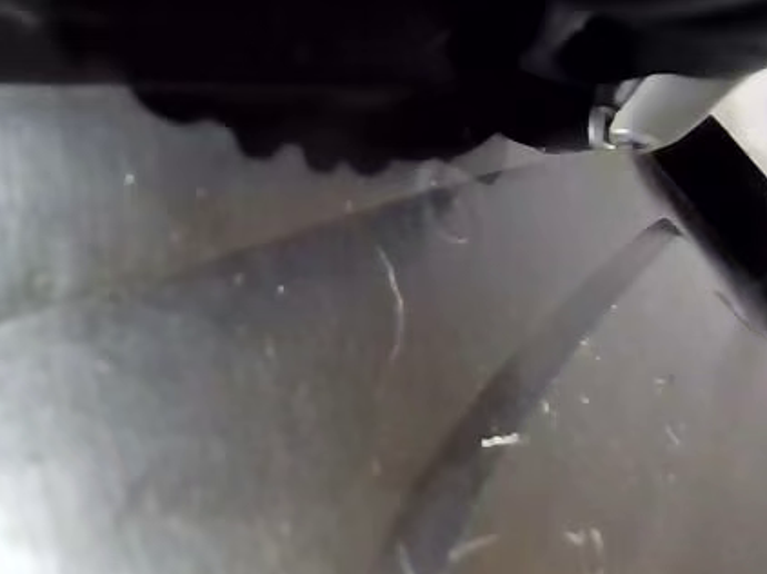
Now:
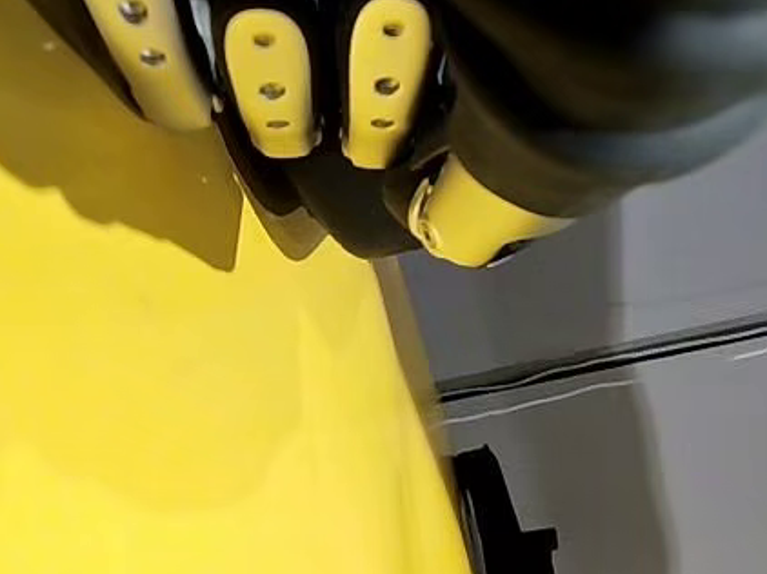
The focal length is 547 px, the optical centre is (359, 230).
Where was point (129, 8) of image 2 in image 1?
moved
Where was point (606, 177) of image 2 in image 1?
on the gripper
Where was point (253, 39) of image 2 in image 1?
moved
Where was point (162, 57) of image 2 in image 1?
moved
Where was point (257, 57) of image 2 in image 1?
moved
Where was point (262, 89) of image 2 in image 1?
moved
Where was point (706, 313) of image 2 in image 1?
out of view
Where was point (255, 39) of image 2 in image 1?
moved
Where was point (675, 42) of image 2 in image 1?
moved
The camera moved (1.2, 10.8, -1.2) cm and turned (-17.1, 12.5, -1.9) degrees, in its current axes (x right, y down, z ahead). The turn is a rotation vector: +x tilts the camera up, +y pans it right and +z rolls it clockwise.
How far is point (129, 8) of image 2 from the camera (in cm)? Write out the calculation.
Match in image 1: it moved, so can't triangulate
Estimated depth: about 7.7 cm
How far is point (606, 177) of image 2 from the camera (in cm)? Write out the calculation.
Match in image 1: it moves with the camera, so can't triangulate
Estimated depth: about 7.1 cm
